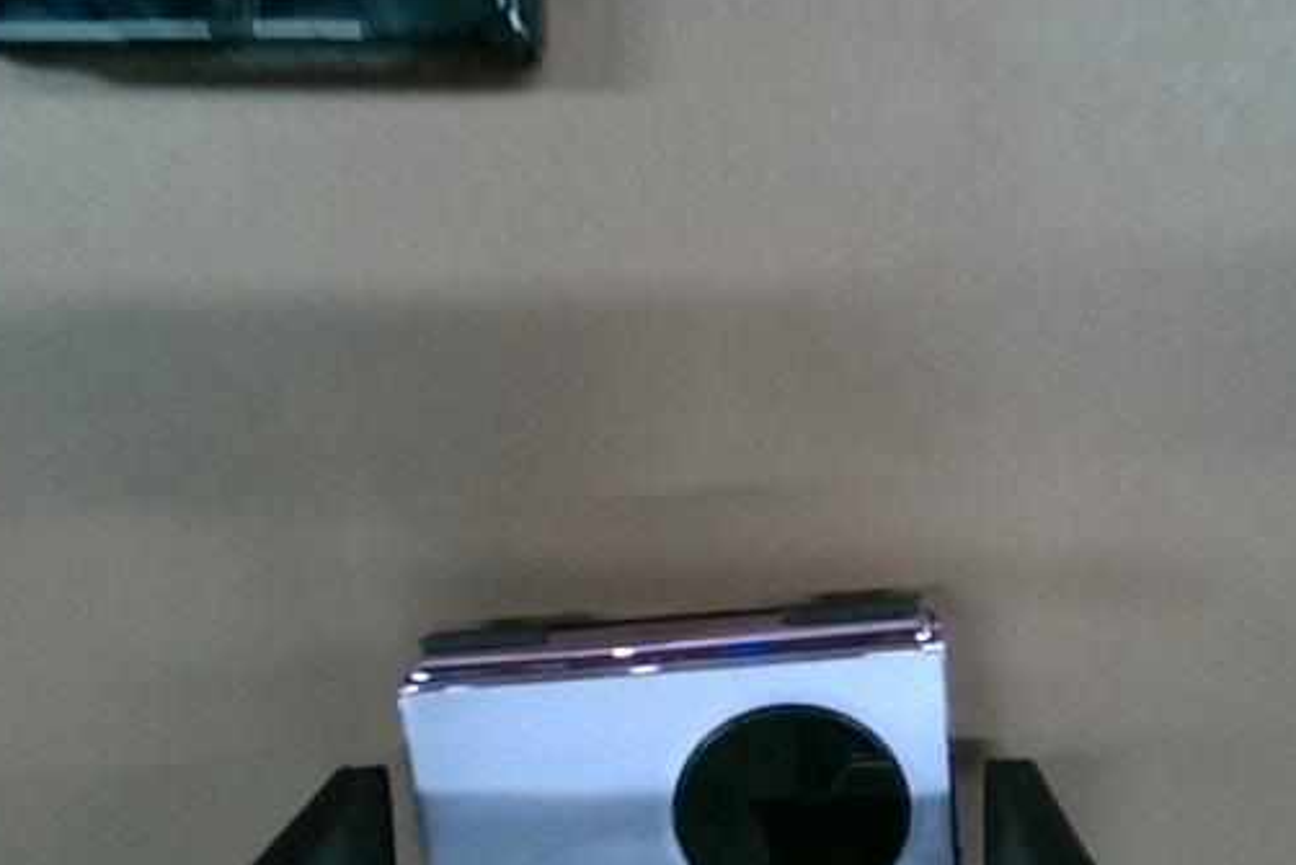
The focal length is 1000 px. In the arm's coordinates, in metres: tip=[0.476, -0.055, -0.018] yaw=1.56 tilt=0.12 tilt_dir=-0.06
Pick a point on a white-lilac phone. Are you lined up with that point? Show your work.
White-lilac phone: at (569, 804)
Spot straight below the gripper: (693, 782)
Error right in the picture ≈ -0.014 m
Error up in the picture ≈ 0.015 m, ignoring height (the point only appears below the landing spot because of the viewpoint)
Picture right, in the arm's axes = (cos(yaw), sin(yaw)) = (cos(1.56), sin(1.56)) = (0.011, 1.000)
Picture up, in the arm's axes = (-sin(yaw), cos(yaw)) = (-1.000, 0.011)
Move = error right * picture right + error up * picture up = -0.014 * (0.011, 1.000) + 0.015 * (-1.000, 0.011) = (-0.015, -0.014) m
Target = tip + move = (0.476, -0.055) + (-0.015, -0.014) = (0.461, -0.069) m
Length of the move = sqrt((-0.015)^2 + (-0.014)^2) = 0.021 m
Lined up (within 0.02 m)? 0.021 >= 0.02, so no
